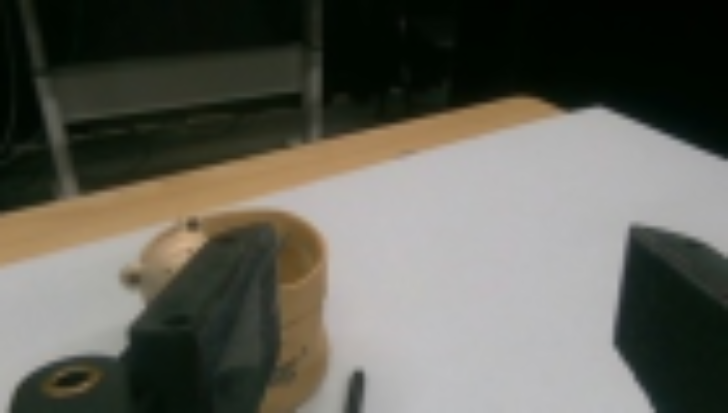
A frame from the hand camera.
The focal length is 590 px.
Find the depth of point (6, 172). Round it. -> About 185 centimeters.
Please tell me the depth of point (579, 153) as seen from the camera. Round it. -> About 56 centimeters.
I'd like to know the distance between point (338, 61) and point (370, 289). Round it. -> About 212 centimeters.
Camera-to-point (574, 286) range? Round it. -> About 38 centimeters.
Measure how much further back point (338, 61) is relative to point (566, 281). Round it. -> About 200 centimeters.
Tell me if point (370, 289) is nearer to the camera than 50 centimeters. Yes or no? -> Yes.
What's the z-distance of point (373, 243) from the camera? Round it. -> About 41 centimeters.
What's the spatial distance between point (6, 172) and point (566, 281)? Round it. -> About 191 centimeters.
